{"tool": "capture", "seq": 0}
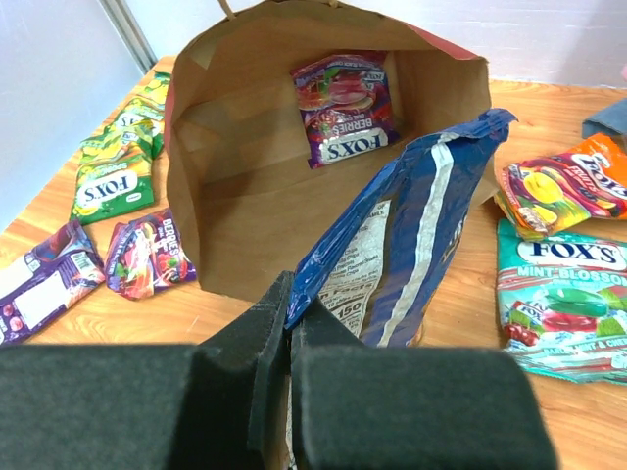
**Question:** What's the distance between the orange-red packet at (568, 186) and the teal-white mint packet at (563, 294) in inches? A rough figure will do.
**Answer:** 5 inches.

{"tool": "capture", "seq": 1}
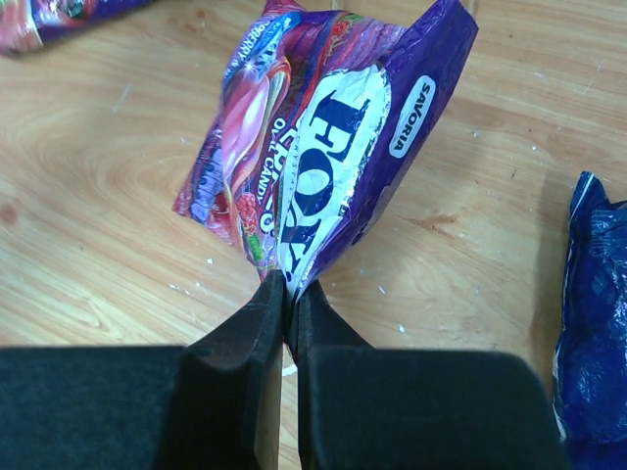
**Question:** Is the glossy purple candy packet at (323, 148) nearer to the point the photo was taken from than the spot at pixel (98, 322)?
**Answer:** Yes.

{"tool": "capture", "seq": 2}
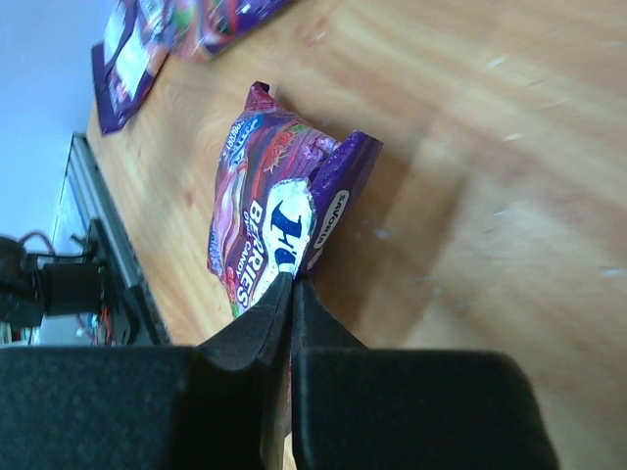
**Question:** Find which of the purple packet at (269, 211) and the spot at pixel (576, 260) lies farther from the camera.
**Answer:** The purple packet at (269, 211).

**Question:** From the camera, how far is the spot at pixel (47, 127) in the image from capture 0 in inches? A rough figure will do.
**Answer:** 26 inches.

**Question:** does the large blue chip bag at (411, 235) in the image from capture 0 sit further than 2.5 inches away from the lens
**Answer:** Yes.

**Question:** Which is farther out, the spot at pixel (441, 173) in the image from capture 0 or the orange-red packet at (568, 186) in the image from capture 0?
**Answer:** The orange-red packet at (568, 186) in the image from capture 0.

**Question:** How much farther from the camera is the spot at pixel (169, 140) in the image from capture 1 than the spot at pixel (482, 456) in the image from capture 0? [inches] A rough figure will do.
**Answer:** 8 inches.

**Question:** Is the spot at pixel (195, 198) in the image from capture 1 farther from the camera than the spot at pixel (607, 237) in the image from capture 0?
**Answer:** No.

